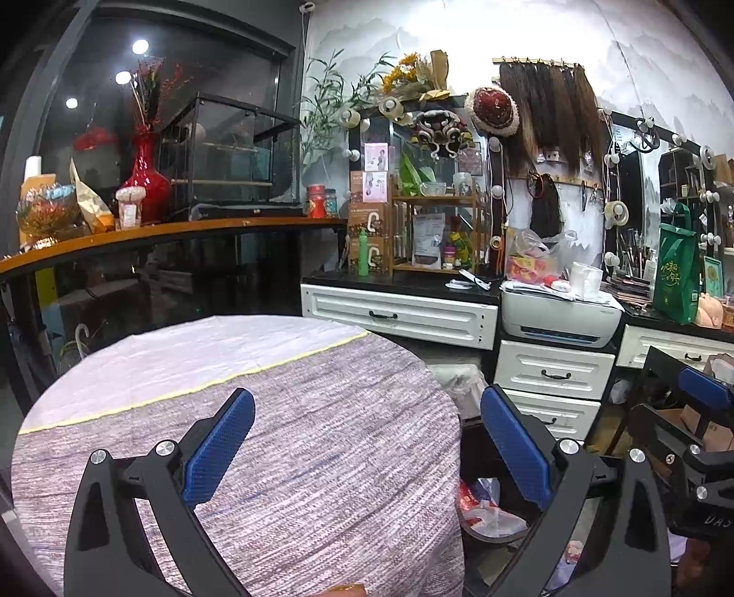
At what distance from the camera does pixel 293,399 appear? Estimated at 377 mm.
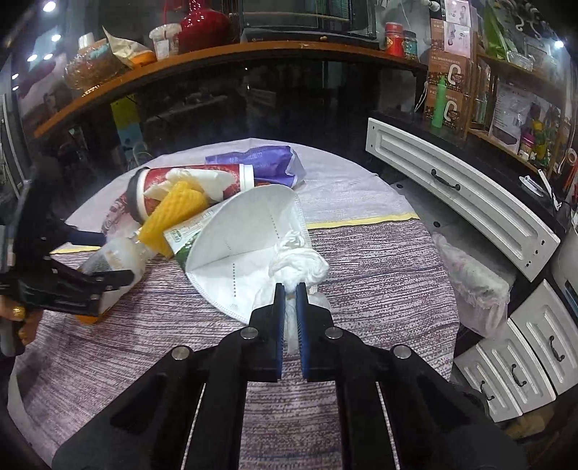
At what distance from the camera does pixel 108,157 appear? Estimated at 758 mm.
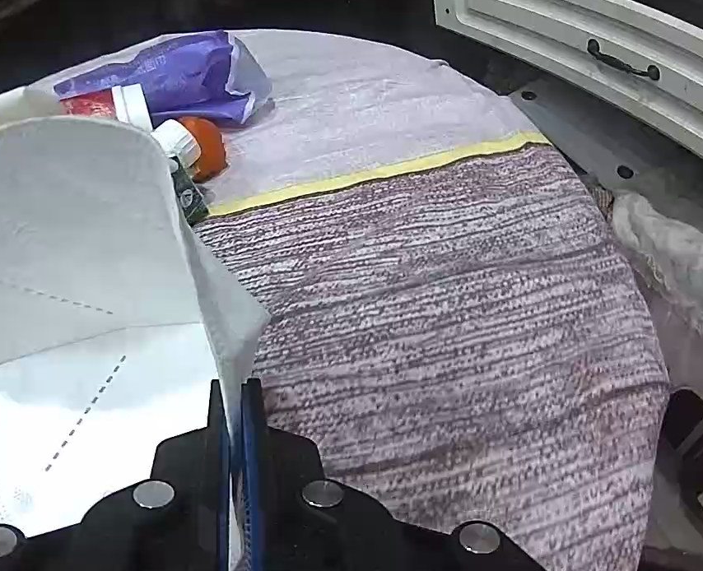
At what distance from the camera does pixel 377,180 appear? Estimated at 274 mm.
